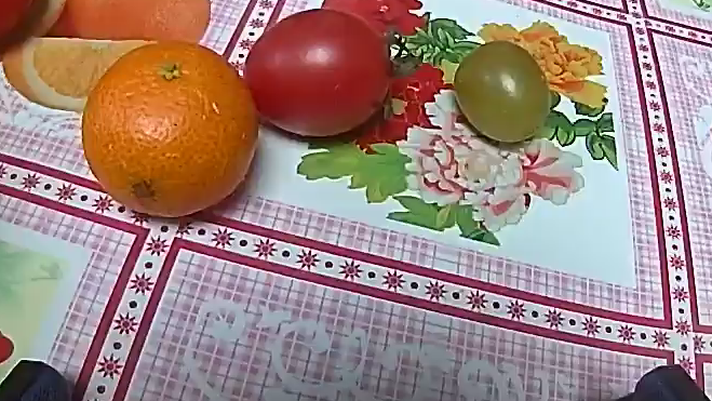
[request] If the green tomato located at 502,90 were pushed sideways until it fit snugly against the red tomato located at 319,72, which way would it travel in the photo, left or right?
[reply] left
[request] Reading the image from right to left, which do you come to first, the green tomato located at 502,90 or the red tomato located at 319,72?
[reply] the green tomato
